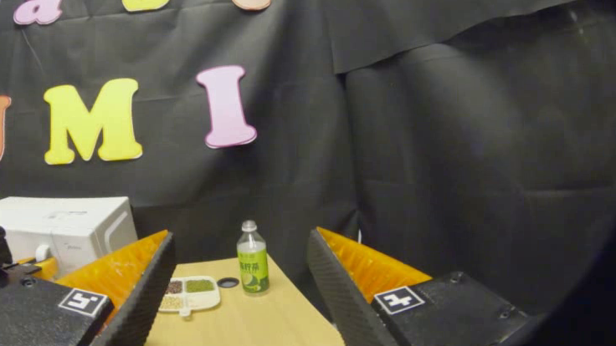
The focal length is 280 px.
Give me the range from the camera to point (265, 68). 806 mm.
point (233, 196) further than 1100 mm from cam
Answer yes or no. No.
Depth of point (279, 92) from the viewer? 850 mm.
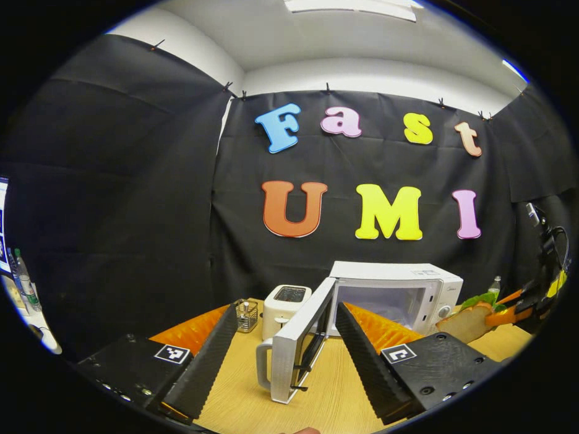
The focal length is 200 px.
Give me the range from the camera to point (190, 182). 839 mm.
point (255, 89) further than 2100 mm from cam
Answer yes or no. No.
Depth of point (173, 196) from the viewer? 760 mm.
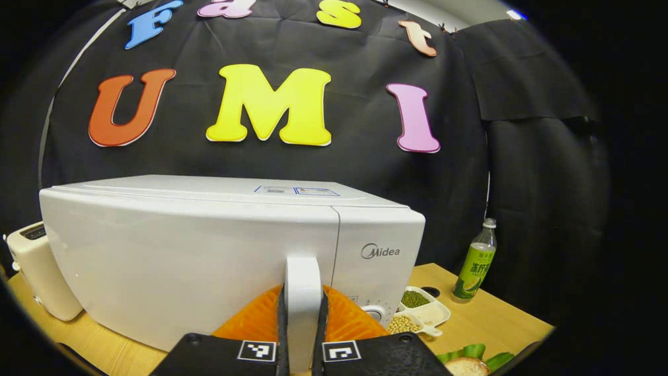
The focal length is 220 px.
Give me the range from the camera to point (388, 234). 145 mm.
point (292, 36) further than 300 mm from cam
Answer yes or no. Yes.
Depth of point (252, 318) from the viewer? 86 mm.
